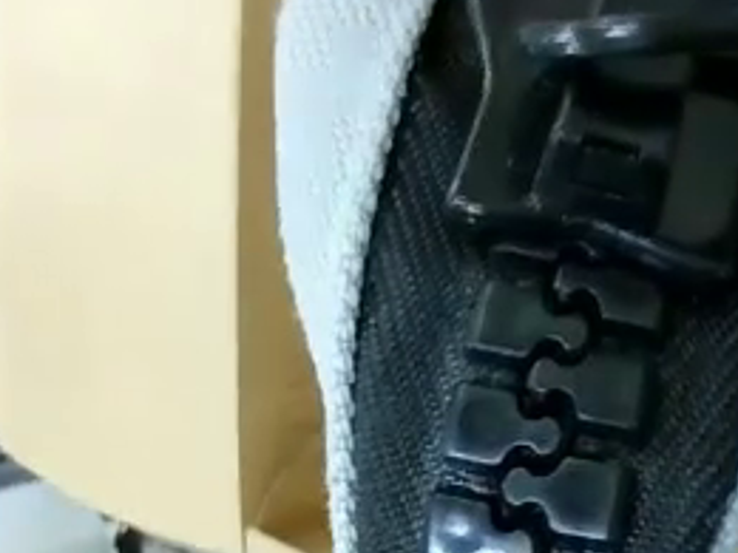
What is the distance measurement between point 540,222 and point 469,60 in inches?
0.67

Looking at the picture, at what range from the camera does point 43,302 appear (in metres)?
0.38

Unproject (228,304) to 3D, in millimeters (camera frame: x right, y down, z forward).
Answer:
(-42, 8, 304)

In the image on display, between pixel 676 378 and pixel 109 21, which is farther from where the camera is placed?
pixel 109 21

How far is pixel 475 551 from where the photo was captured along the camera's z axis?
0.07 meters

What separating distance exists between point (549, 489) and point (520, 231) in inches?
0.73

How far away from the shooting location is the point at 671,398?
0.234ft

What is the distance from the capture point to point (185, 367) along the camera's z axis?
321 millimetres

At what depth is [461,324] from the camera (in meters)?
0.08

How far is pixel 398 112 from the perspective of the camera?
8.4 cm

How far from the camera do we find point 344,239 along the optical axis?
83 mm

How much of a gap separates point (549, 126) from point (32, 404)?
0.35m

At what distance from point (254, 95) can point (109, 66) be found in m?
0.07

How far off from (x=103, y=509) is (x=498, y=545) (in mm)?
318

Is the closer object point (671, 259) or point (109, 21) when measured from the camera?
point (671, 259)

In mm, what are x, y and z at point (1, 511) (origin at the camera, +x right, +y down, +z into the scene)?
(-821, 494, 2151)

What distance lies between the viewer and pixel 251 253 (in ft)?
0.99

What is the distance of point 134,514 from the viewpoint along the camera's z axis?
1.161 ft

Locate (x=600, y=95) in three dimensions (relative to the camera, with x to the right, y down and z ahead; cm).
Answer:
(1.7, -1.4, 7.4)

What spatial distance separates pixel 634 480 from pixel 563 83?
0.03m

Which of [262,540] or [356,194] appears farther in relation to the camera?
[262,540]
